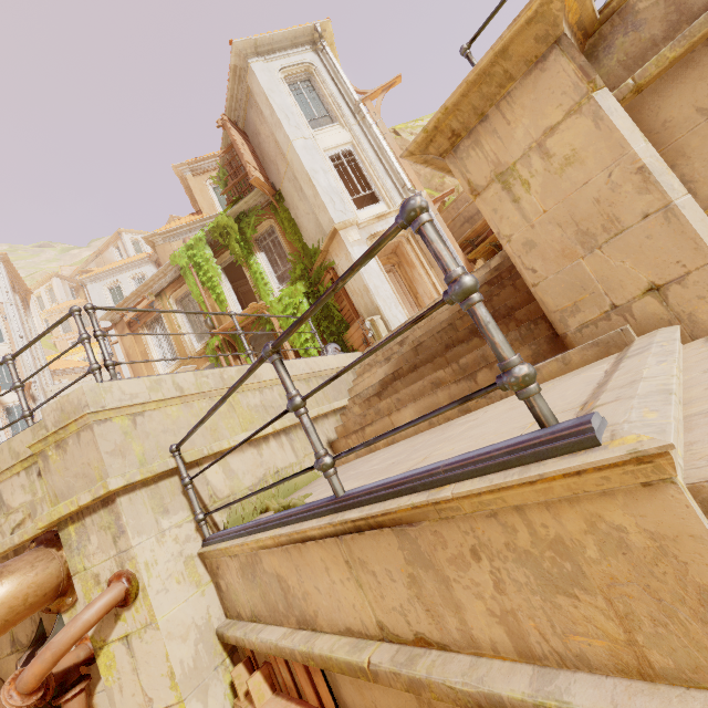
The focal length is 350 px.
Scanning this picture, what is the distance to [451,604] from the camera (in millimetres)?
1462

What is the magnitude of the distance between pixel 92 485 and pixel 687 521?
3977mm

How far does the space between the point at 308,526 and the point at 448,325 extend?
3.84 metres

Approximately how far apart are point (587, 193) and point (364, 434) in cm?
379

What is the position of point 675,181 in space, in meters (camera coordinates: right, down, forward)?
(2.21, -1.18, 2.44)

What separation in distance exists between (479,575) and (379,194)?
13458 millimetres

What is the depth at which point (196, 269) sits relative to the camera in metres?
16.0

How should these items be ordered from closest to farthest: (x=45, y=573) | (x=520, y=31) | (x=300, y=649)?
(x=300, y=649) < (x=520, y=31) < (x=45, y=573)

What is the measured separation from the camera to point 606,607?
106 cm

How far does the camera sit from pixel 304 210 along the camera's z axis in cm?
1368

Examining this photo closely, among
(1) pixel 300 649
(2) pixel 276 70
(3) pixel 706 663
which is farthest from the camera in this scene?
(2) pixel 276 70

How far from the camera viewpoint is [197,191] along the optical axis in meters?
21.1

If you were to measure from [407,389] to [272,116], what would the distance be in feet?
43.3

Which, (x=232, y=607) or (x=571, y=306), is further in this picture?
(x=232, y=607)

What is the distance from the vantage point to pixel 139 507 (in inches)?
126

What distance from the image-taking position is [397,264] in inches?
579

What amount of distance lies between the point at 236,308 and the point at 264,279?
2071 millimetres

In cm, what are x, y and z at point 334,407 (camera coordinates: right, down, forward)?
(-33, 92, 607)

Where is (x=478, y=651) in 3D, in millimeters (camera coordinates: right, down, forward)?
(497, 1186, 1414)

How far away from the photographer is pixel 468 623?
1.42 m

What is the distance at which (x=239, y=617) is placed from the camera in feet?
10.1

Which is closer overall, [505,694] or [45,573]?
[505,694]
